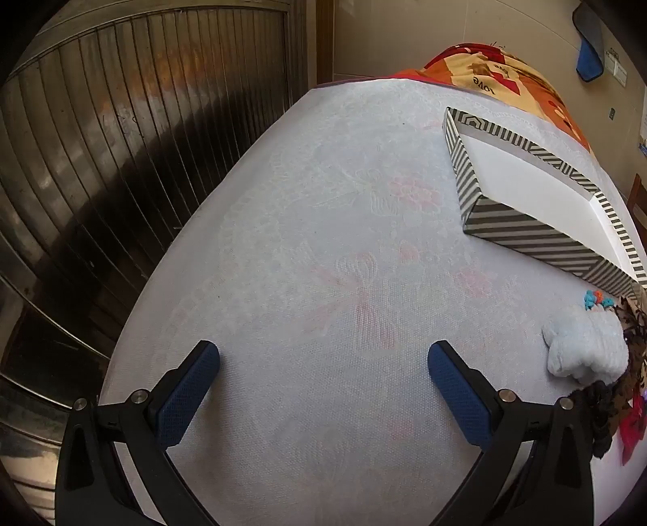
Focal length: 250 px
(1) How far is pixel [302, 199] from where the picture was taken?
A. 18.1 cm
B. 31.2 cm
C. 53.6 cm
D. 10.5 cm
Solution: A. 18.1 cm
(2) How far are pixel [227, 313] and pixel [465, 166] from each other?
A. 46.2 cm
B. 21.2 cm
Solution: B. 21.2 cm
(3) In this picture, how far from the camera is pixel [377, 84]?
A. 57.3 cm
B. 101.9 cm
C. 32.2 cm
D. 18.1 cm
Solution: C. 32.2 cm
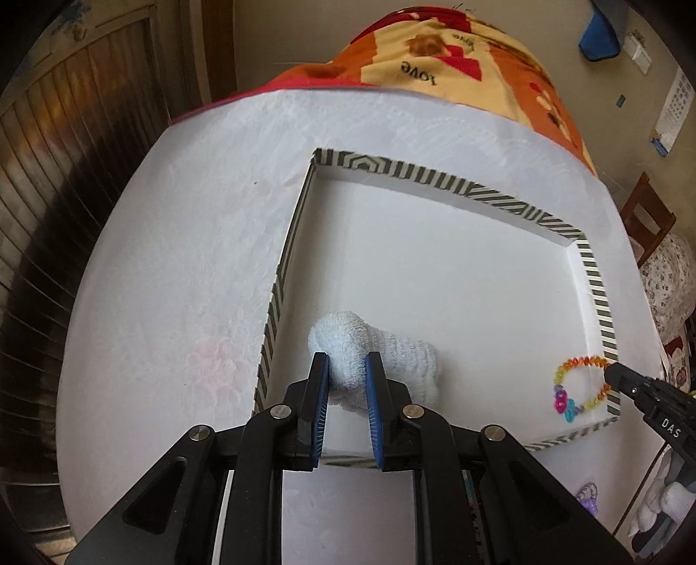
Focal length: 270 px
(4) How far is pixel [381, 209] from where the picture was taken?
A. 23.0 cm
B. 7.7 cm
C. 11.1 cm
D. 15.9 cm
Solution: A. 23.0 cm
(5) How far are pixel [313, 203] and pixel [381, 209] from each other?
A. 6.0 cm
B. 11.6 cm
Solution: A. 6.0 cm
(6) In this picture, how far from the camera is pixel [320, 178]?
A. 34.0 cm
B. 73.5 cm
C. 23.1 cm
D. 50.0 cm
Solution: C. 23.1 cm
